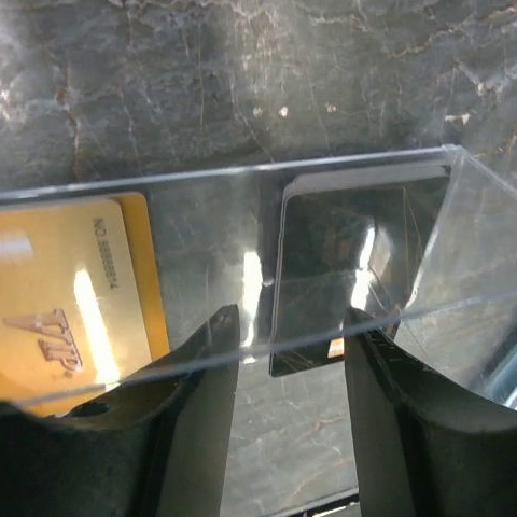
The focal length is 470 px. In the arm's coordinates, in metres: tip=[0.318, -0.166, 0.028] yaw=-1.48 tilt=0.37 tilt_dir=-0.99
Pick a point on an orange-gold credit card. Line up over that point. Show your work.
Orange-gold credit card: at (11, 291)
Going straight down, the gripper lands at: (279, 293)
Error right in the image ≈ -0.075 m
Error up in the image ≈ 0.023 m
Image right, in the arm's axes = (cos(yaw), sin(yaw)) = (cos(-1.48), sin(-1.48)) = (0.091, -0.996)
Image up, in the arm's axes = (-sin(yaw), cos(yaw)) = (0.996, 0.091)
Move = error right * image right + error up * image up = -0.075 * (0.091, -0.996) + 0.023 * (0.996, 0.091) = (0.016, 0.077) m
Goal = tip + move = (0.318, -0.166) + (0.016, 0.077) = (0.334, -0.089) m
Length of the move = sqrt(0.016^2 + 0.077^2) = 0.079 m
Lined up before the move (within 0.02 m)? 0.079 >= 0.02, so no
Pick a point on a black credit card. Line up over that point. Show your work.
Black credit card: at (339, 259)
Going straight down, the gripper lands at: (279, 293)
Error right in the image ≈ 0.021 m
Error up in the image ≈ 0.008 m
Image right, in the arm's axes = (cos(yaw), sin(yaw)) = (cos(-1.48), sin(-1.48)) = (0.091, -0.996)
Image up, in the arm's axes = (-sin(yaw), cos(yaw)) = (0.996, 0.091)
Move = error right * image right + error up * image up = 0.021 * (0.091, -0.996) + 0.008 * (0.996, 0.091) = (0.010, -0.020) m
Goal = tip + move = (0.318, -0.166) + (0.010, -0.020) = (0.328, -0.186) m
Length of the move = sqrt(0.010^2 + (-0.020)^2) = 0.022 m
Lined up before the move (within 0.02 m)? 0.022 >= 0.02, so no
